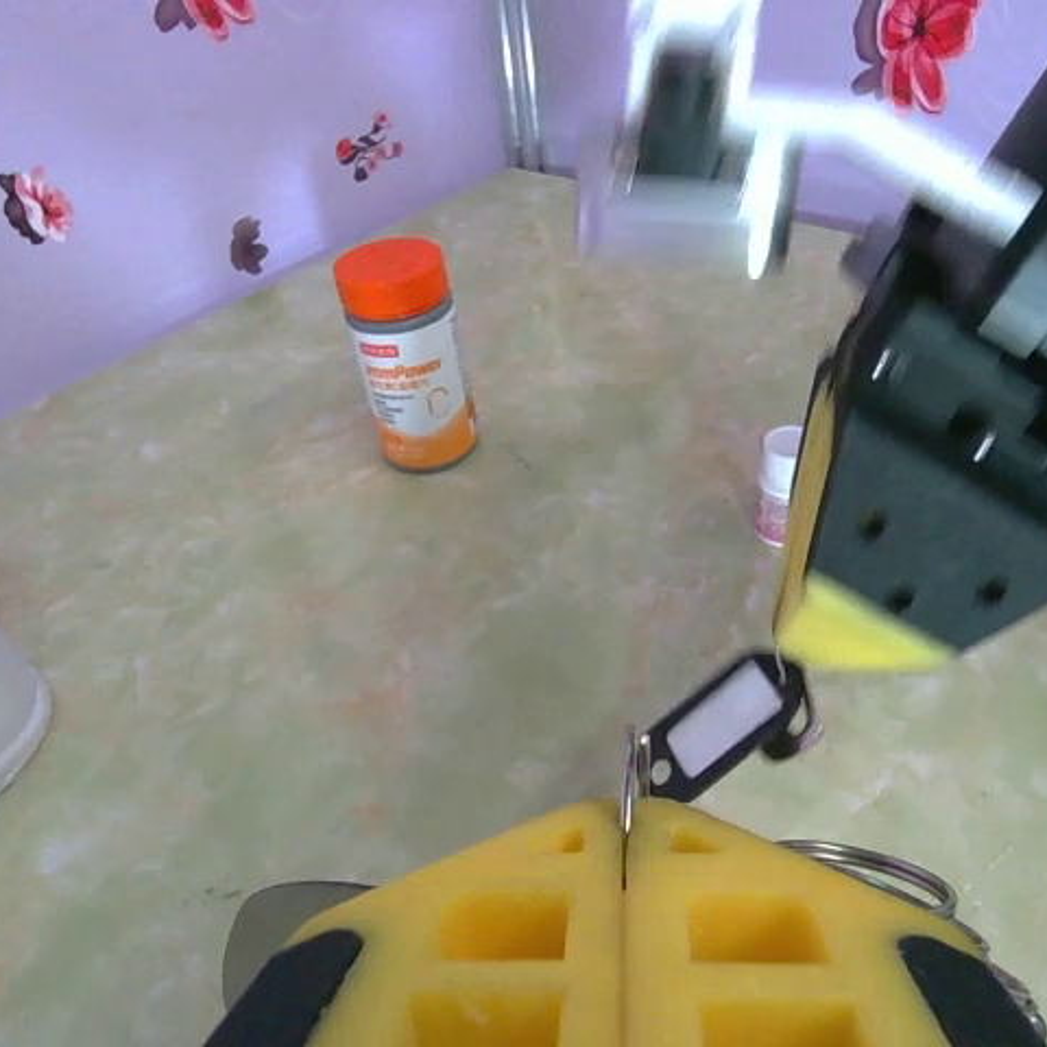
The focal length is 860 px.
**the spot where the bottle seen at (x=393, y=282) is: what camera-relative move (left/right, up/down, forward/back) gets the tiny white cap seen at (x=773, y=467) there? Answer in cm. Use signs: + is left and down and forward.**
[16.9, -8.4, 1.1]

**Is the width of the bottle larger than 2 centimeters?**
Yes.

